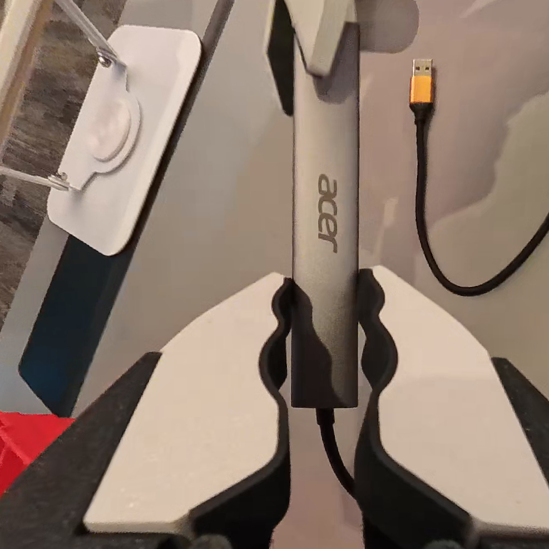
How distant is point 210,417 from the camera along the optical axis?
7.9cm

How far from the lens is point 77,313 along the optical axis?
48.0 centimetres

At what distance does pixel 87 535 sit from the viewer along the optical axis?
63mm

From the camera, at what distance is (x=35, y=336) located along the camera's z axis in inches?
20.49

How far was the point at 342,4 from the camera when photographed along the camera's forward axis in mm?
122

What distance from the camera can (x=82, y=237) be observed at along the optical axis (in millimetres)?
495

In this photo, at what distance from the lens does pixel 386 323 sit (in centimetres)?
10.0

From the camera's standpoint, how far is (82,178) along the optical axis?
512 mm

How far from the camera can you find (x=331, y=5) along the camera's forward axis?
122 mm
